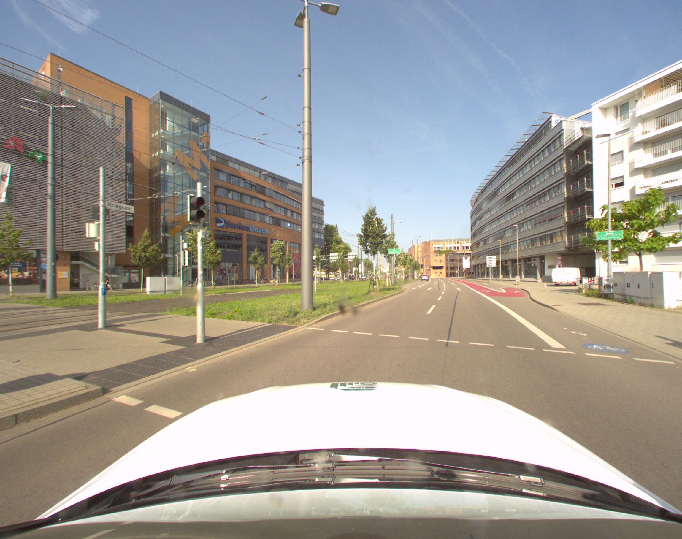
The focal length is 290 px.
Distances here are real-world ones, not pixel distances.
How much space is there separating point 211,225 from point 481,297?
50.2 m

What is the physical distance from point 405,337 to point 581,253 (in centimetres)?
5025

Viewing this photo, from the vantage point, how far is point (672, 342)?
6116 mm

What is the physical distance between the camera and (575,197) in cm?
3808

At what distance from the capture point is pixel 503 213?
6086 cm

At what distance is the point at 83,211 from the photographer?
1376 inches

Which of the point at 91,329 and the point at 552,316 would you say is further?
the point at 552,316

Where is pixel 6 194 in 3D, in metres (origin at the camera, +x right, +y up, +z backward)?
(-33.47, 7.40, -30.02)

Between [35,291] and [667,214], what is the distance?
53834mm

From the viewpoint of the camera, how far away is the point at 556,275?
31533mm

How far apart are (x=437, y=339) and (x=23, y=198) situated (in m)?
43.7

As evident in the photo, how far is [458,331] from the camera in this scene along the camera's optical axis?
7463 mm

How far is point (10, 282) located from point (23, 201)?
27.1 ft

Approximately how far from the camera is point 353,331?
749cm

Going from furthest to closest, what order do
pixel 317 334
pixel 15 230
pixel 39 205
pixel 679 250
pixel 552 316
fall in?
pixel 39 205, pixel 679 250, pixel 15 230, pixel 552 316, pixel 317 334

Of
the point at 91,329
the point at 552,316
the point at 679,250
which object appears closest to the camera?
the point at 91,329

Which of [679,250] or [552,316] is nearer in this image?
[552,316]

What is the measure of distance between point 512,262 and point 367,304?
55.3 meters

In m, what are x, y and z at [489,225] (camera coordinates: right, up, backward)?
(37.57, 11.02, -71.55)

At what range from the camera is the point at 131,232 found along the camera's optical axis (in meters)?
49.1

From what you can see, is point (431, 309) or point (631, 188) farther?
point (631, 188)

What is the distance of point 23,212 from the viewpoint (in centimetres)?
3121

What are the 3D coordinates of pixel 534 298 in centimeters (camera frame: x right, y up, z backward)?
(1158, -170, -1677)
